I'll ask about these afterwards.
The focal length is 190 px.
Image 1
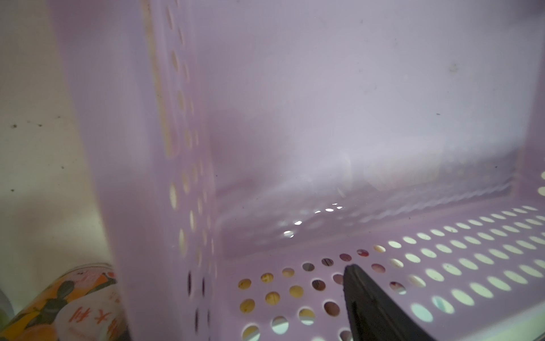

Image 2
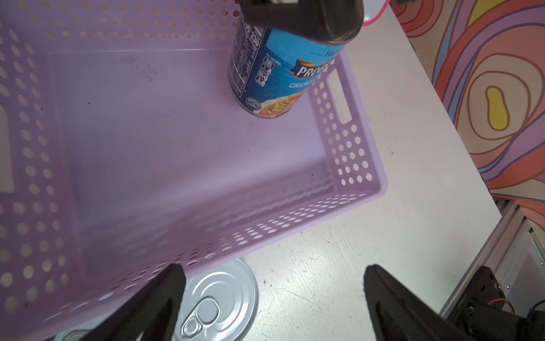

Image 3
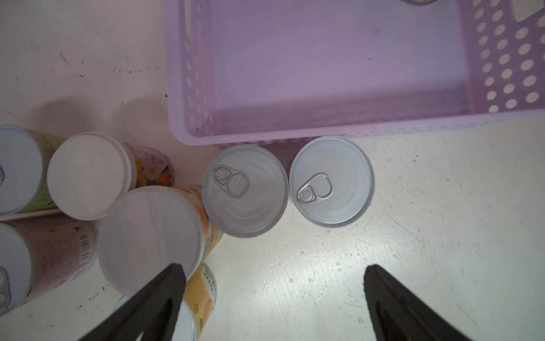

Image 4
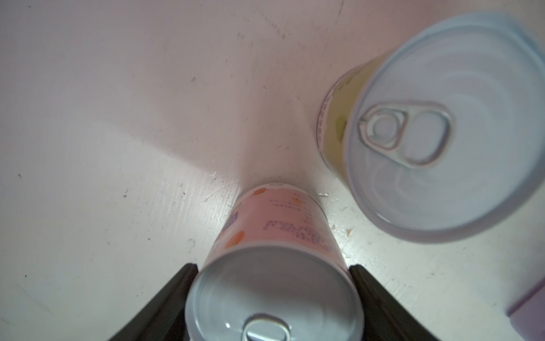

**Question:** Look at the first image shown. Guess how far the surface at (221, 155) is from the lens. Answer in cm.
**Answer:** 13.2 cm.

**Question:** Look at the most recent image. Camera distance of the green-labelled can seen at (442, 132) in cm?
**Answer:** 6.8 cm.

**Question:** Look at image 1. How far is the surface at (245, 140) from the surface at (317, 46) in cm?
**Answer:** 7.7 cm.

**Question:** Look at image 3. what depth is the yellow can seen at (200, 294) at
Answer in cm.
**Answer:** 18.0 cm.

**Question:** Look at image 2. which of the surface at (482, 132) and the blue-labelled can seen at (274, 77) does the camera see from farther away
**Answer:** The surface at (482, 132).

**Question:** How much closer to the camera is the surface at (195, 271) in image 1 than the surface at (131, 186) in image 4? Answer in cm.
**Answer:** 5.2 cm.

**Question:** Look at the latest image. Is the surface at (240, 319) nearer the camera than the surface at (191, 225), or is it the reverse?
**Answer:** The surface at (240, 319).

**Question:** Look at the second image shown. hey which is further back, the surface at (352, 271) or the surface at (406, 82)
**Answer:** The surface at (406, 82).

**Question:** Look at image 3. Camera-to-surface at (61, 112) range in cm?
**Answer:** 22.8 cm.

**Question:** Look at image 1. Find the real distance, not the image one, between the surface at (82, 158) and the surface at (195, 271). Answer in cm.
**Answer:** 10.0 cm.

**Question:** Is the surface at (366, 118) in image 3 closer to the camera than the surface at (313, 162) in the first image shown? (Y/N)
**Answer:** N.

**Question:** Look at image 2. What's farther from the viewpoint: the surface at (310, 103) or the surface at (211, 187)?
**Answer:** The surface at (310, 103).

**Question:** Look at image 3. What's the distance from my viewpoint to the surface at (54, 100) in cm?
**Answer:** 22.9 cm.

